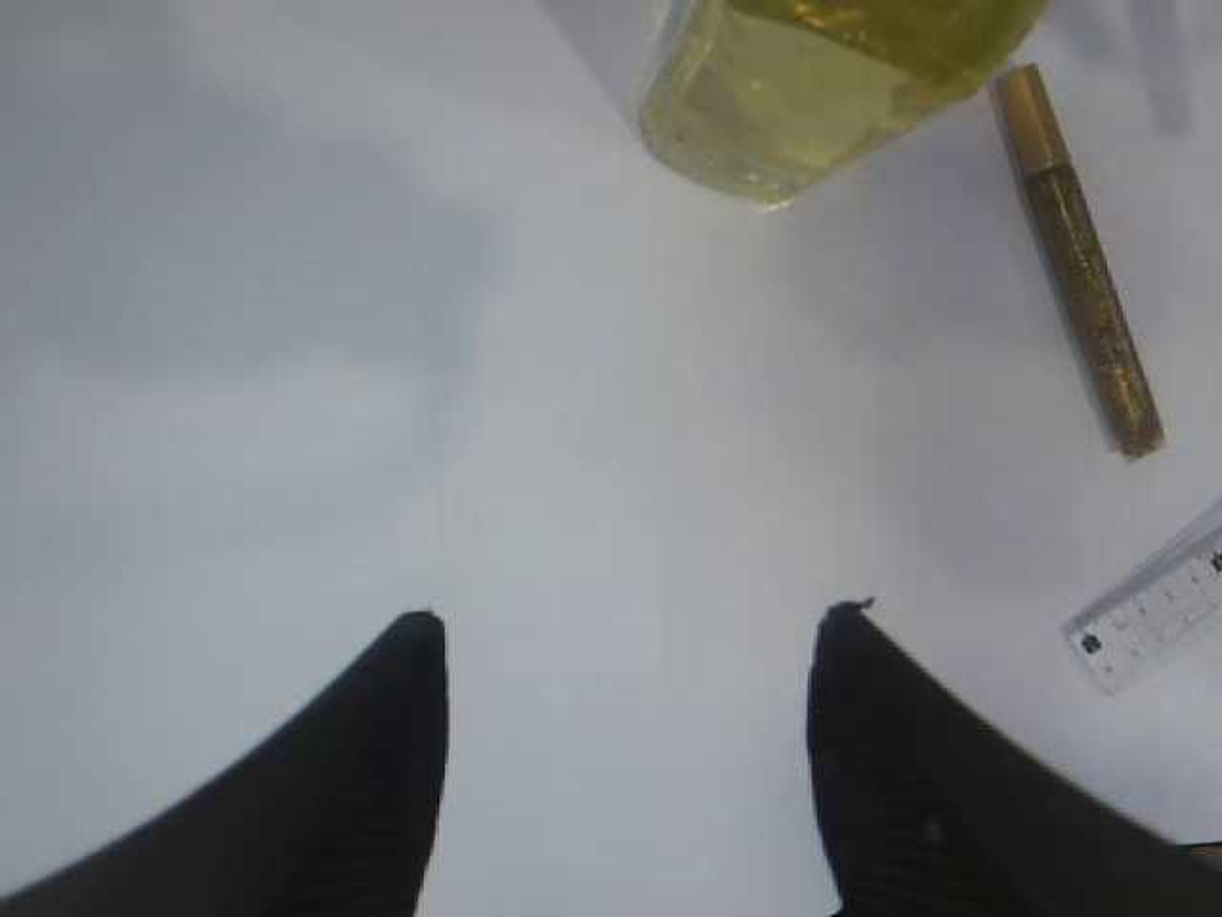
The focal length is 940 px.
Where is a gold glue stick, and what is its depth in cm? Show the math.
Pixel: (1037, 142)
Endpoints: (1012, 71), (1143, 456)
Size in the image = sqrt((1143 - 1012)^2 + (456 - 71)^2) = 407 px
True size ≈ 12.9 cm
Distance = focal length * true size / size in the image = 940 * 12.9 / 407 = 29.8 cm
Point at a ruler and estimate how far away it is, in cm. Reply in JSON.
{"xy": [1165, 610], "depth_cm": 31.9}
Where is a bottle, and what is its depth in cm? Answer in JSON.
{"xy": [774, 94], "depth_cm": 19.7}
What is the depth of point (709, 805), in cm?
30.2
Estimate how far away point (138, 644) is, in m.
0.278
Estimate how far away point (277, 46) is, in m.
0.272
